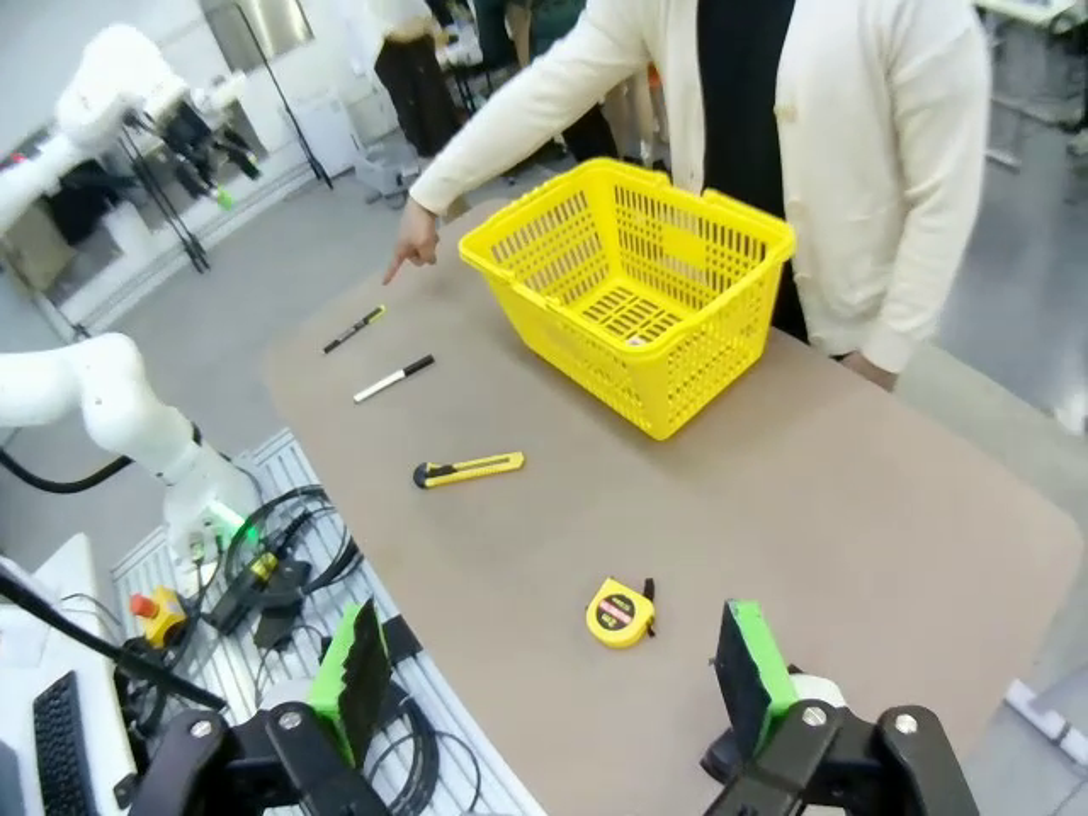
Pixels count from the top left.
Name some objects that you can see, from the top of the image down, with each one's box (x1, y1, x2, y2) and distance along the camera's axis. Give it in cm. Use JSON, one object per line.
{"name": "yellow plastic basket", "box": [461, 160, 794, 440], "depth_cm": 86.8}
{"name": "yellow utility knife", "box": [413, 452, 525, 490], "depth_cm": 76.5}
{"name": "yellow tape measure", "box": [586, 578, 654, 649], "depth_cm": 57.2}
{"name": "red emergency stop button", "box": [129, 593, 158, 619], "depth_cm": 81.5}

